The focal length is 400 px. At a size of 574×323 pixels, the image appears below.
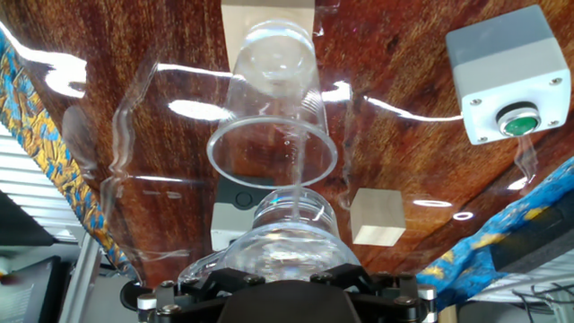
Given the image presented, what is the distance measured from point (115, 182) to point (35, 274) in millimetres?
368

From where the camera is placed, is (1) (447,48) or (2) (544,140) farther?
(2) (544,140)

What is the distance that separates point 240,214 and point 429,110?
0.257m

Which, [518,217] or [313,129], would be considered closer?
[313,129]

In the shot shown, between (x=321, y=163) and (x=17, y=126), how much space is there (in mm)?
417

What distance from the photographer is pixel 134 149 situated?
19.78 inches

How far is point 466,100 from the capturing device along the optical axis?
30.6 centimetres

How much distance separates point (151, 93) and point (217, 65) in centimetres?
8.5

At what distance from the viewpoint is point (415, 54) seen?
0.363 m

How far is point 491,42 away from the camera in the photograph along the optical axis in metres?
0.316

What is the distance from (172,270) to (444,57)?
745mm

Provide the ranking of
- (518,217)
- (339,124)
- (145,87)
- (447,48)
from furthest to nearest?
(518,217), (339,124), (145,87), (447,48)

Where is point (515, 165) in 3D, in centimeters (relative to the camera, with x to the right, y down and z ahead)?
(28.4, -0.2, 51.4)

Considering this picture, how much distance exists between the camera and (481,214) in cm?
63.5

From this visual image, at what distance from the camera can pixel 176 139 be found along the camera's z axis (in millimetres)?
483

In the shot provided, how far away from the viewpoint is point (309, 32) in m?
0.271

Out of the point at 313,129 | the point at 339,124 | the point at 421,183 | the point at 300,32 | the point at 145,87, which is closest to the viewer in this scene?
the point at 313,129

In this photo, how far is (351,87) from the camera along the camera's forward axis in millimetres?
401

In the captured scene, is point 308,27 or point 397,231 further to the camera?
point 397,231

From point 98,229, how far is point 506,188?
2.135 ft

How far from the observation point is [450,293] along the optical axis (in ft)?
3.301

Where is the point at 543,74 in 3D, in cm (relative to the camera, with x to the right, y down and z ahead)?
(17.7, -6.5, 28.3)

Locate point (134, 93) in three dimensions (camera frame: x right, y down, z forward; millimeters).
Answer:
(-160, -75, 417)
